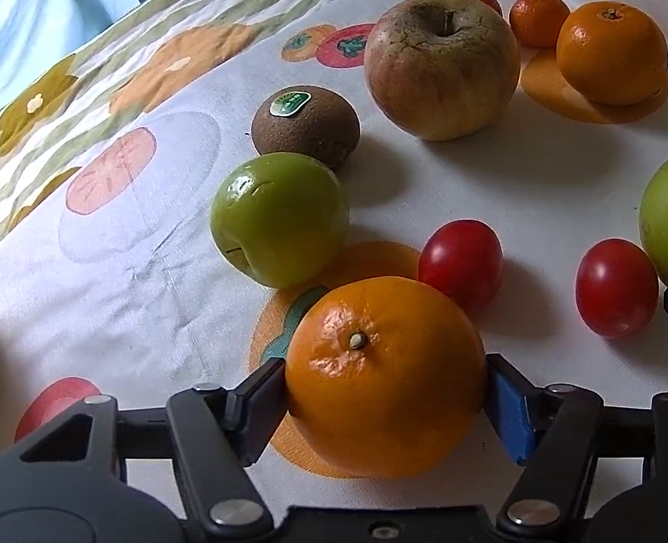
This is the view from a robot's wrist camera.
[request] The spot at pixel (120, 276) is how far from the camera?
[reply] roughly 10.2 in
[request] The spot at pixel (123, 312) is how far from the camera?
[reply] roughly 9.5 in
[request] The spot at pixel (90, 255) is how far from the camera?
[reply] roughly 11.0 in
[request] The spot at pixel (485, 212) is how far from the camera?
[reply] roughly 8.1 in
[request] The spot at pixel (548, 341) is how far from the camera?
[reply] roughly 6.4 in
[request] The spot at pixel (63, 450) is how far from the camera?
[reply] roughly 3.4 in
